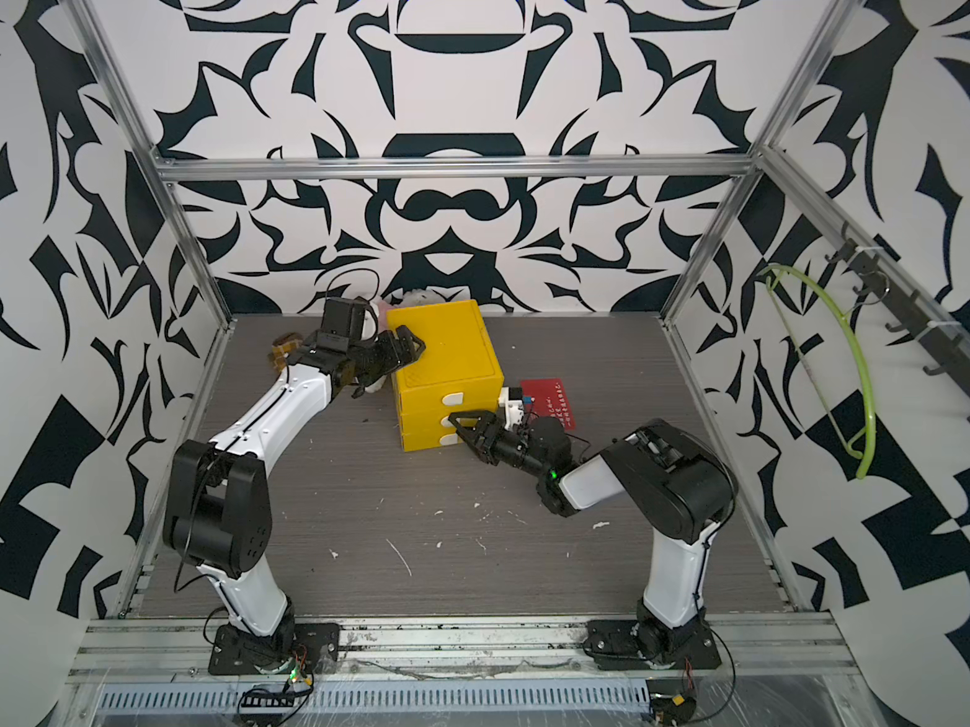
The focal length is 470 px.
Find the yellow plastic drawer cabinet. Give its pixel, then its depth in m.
(457, 369), 0.842 m
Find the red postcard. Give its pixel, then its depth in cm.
(549, 398), 106.3 cm
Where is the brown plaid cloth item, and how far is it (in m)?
(278, 354), 1.126 m
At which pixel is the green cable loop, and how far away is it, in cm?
(867, 453), 67.4 cm
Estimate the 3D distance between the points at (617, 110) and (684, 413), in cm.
65.5
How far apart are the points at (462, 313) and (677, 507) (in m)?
0.529
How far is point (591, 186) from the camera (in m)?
1.005
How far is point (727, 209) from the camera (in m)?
1.012
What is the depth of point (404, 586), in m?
0.820
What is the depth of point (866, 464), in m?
0.681
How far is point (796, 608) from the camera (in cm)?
83.8
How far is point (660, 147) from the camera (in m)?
0.943
